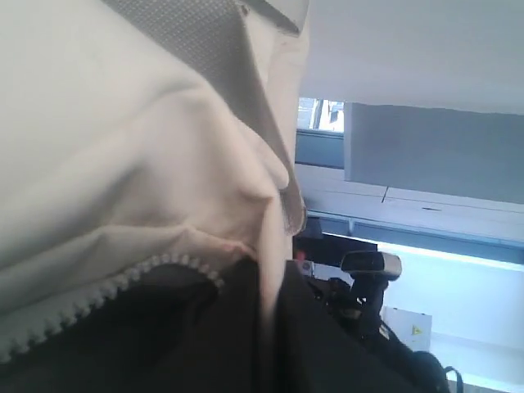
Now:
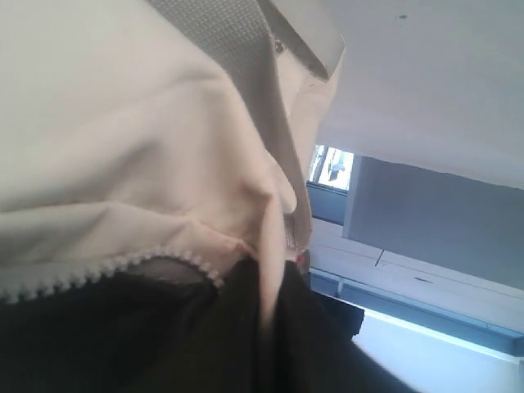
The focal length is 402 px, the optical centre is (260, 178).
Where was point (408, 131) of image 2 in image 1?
[390, 72]
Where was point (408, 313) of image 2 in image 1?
[421, 240]
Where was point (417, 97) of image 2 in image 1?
[392, 36]
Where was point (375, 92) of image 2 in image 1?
[348, 37]
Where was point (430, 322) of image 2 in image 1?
[442, 246]
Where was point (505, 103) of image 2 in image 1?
[486, 29]
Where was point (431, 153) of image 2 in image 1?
[417, 91]
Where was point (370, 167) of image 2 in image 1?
[361, 111]
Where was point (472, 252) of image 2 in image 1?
[476, 176]
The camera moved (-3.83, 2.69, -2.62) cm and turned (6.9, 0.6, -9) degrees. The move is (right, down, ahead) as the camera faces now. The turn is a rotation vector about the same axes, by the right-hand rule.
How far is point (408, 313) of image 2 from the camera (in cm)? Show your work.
In image 1: (421, 240)
Lens distortion: small
With the camera's turn undone = (421, 240) rotated by (-6.9, -0.6, 9) degrees = (405, 315)
Shift in x = 405 − 408 = -3 px, too small to triangulate
Depth by eye ≈ 384.9 cm
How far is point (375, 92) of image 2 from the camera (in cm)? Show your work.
In image 1: (348, 37)
Lens distortion: small
With the camera's turn undone = (348, 37) rotated by (-6.9, -0.6, 9) degrees = (357, 104)
Shift in x = 357 − 375 = -18 px
Pixels from centre = 357 − 260 = 97 px
Depth = (focal length × move right − pixels from centre × move ahead) / shift = (402 × (-3.83) − 97 × (-2.62)) / (-18) = (-1539.66 − (-254.14)) / (-18) = -1285.52 / (-18) = 71.4 cm
